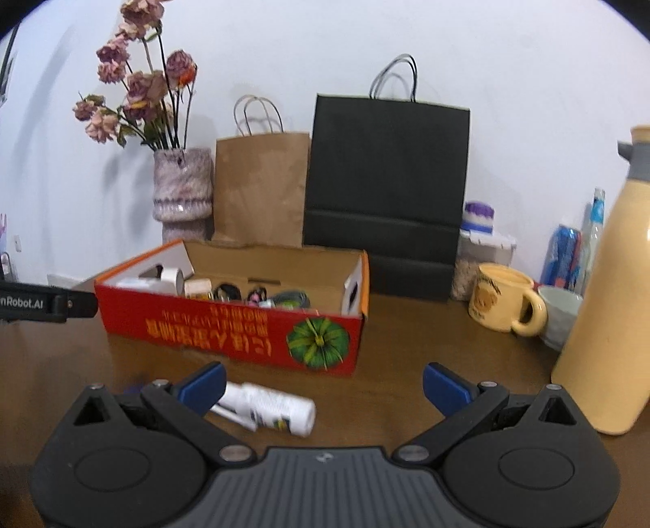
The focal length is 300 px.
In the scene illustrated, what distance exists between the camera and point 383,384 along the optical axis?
0.287 metres

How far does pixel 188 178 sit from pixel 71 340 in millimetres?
368

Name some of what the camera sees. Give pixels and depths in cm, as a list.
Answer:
- white cylindrical plastic bottle (270, 408): 21.6 cm

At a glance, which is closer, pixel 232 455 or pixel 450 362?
pixel 232 455

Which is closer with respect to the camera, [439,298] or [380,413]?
[380,413]

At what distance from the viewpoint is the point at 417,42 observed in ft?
1.383

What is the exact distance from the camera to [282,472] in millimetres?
50

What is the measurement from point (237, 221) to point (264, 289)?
0.247 meters

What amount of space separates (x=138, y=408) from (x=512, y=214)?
651 mm

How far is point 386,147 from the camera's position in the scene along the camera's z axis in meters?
0.426

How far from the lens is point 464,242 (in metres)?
0.455

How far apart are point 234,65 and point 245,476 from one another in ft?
2.388

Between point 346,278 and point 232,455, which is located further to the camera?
point 346,278

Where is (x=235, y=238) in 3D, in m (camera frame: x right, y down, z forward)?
(-0.182, -0.110, 0.582)

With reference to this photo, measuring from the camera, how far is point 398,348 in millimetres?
349

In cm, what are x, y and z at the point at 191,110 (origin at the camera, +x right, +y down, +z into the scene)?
(-31.5, -42.7, 55.8)

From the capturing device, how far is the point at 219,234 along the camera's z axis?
598mm

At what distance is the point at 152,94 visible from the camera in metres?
0.376
